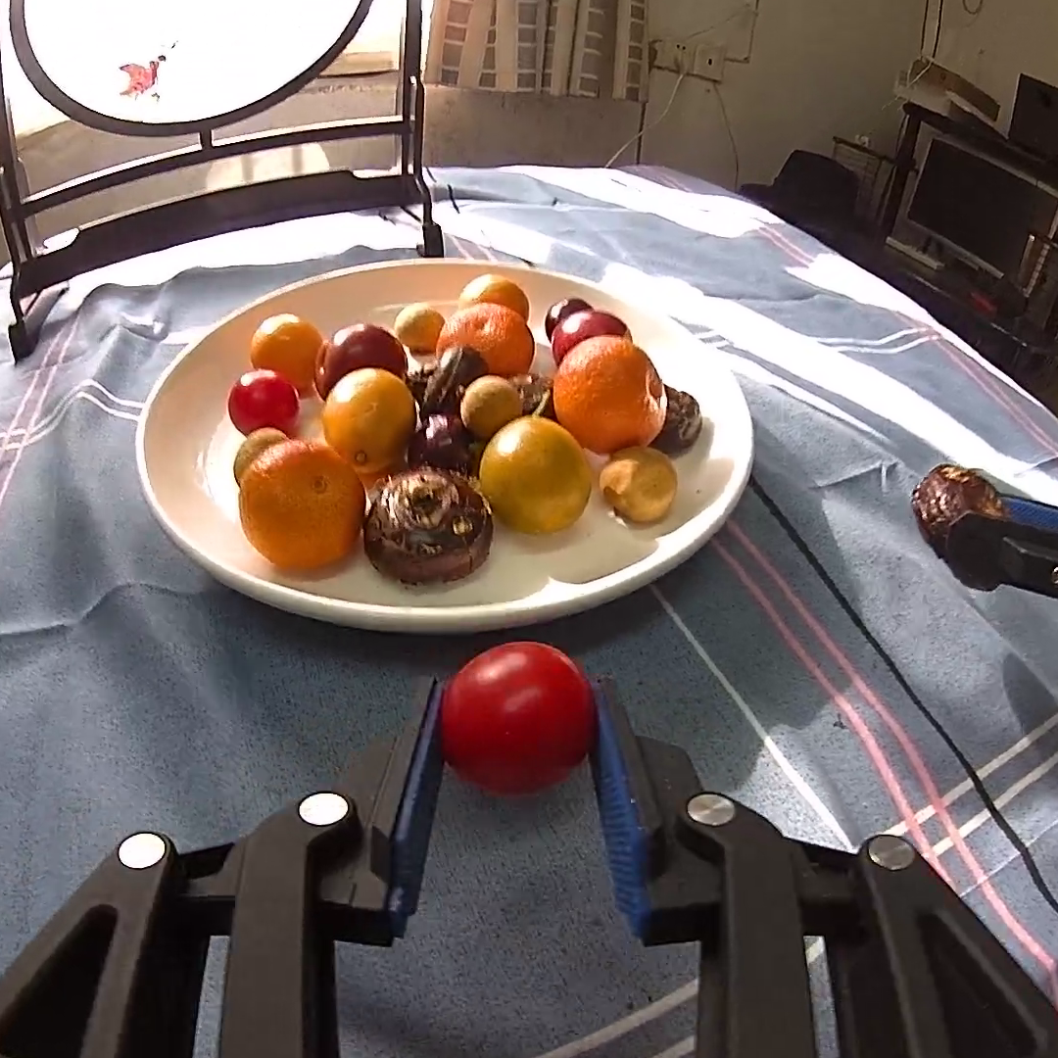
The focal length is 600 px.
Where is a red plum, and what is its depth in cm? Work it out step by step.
Location: (516, 731)
Opposite edges: (442, 718), (596, 718)
Size in the image = 596 - 442 = 154 px
Real size ~ 2.8 cm
Distance from the camera = focal length * real size / size in the image = 600 * 2.8 / 154 = 10.9 cm
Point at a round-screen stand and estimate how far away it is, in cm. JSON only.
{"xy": [207, 150], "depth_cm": 35.2}
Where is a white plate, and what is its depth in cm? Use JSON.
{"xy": [197, 512], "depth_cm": 19.3}
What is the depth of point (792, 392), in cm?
32.5
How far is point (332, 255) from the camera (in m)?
0.436
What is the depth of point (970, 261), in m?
1.055
